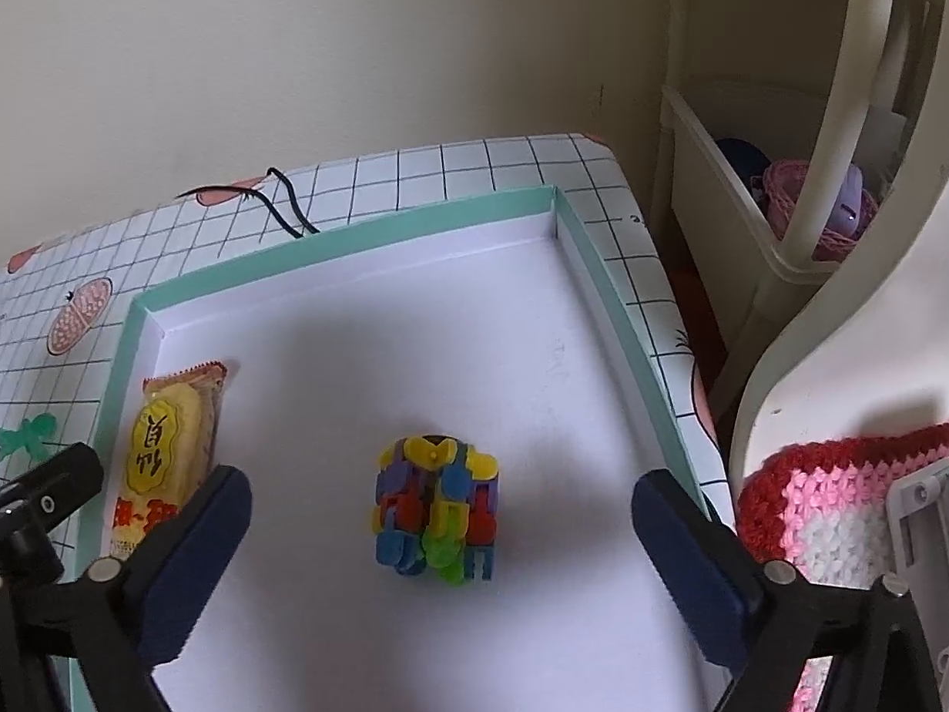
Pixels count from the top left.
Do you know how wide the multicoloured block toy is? Something like 35 millimeters.
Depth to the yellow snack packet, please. I'd say 168 millimeters.
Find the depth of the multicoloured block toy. I'd say 125 millimeters.
